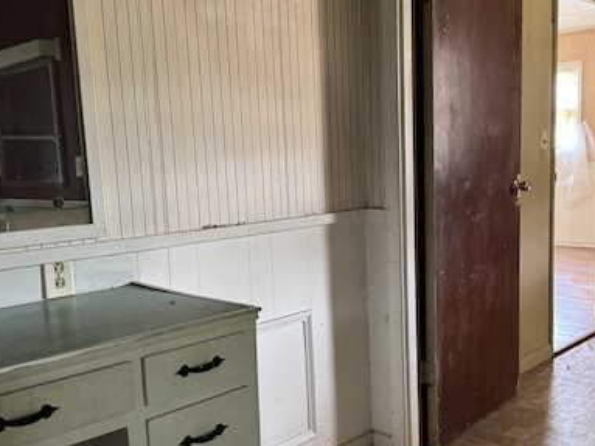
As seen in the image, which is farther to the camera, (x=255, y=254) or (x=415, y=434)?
(x=415, y=434)

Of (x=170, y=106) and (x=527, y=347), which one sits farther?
(x=527, y=347)

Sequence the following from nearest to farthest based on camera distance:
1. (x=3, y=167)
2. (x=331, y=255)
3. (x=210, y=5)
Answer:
(x=3, y=167)
(x=210, y=5)
(x=331, y=255)

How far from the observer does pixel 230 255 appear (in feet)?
7.19

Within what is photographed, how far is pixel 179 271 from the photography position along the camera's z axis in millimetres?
2066

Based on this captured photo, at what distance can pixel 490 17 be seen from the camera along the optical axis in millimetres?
2901

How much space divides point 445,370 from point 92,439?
1646mm

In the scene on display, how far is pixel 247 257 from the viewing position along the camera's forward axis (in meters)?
2.24

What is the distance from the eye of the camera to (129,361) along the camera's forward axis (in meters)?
1.41

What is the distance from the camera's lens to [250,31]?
224cm

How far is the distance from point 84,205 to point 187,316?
0.51 metres

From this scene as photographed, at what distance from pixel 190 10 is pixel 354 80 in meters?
0.74

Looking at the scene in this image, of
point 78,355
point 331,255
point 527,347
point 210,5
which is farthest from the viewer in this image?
point 527,347

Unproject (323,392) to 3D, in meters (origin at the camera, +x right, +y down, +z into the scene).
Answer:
(0.10, 0.64, 2.53)

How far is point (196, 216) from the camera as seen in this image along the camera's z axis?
211 cm

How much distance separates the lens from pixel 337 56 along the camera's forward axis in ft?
8.26

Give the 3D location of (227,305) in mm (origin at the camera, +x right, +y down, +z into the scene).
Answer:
(-169, 202, 1665)

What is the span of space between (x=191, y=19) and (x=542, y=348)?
2706mm

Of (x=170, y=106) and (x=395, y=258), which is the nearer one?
(x=170, y=106)

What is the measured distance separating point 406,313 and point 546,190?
1545 mm

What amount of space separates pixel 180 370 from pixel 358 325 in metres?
1.25

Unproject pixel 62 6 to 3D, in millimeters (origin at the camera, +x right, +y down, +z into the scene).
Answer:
(-596, -550, 1822)

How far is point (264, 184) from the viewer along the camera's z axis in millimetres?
2292
